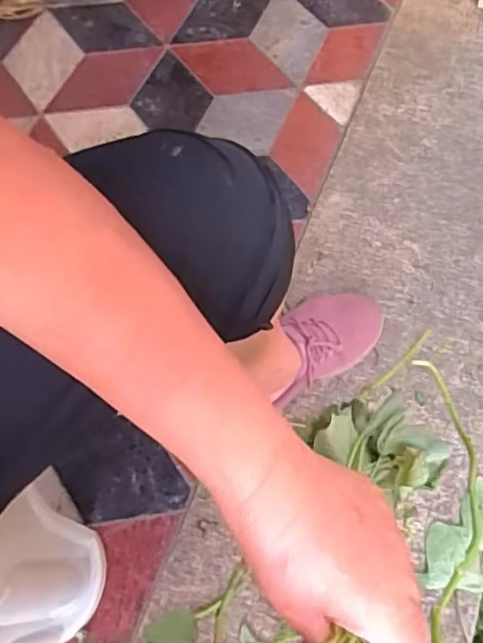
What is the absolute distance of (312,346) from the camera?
66.4cm

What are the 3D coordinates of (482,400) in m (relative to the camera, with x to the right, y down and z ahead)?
(0.299, 0.090, 0.730)

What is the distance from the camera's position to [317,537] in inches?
10.97

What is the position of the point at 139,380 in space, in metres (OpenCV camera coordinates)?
(-0.046, 0.023, 0.272)

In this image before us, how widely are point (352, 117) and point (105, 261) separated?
713 mm

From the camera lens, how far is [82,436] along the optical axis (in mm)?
727

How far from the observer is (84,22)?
38.19 inches

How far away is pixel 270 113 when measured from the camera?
2.892 ft

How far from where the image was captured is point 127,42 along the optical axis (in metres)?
0.951

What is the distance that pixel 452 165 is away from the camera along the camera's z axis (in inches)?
32.86

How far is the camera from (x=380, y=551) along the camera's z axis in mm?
292

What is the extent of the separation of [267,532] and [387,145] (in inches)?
27.82

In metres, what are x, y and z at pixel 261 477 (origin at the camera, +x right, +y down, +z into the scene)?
(0.010, 0.068, 0.277)

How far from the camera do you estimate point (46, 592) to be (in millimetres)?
594
